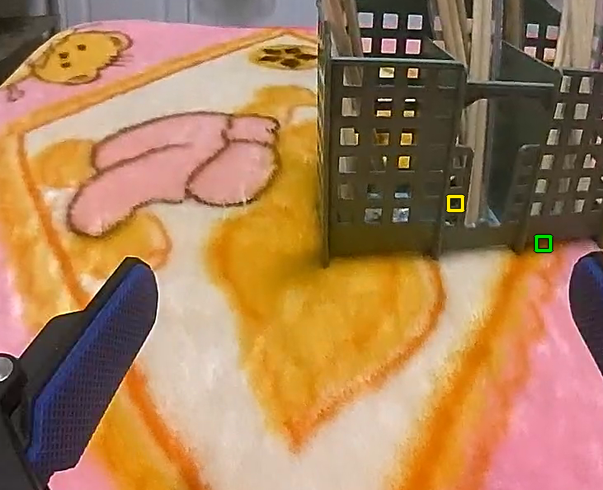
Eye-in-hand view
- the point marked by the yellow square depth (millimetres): 253
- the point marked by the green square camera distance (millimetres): 273
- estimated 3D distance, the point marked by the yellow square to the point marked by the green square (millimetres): 68
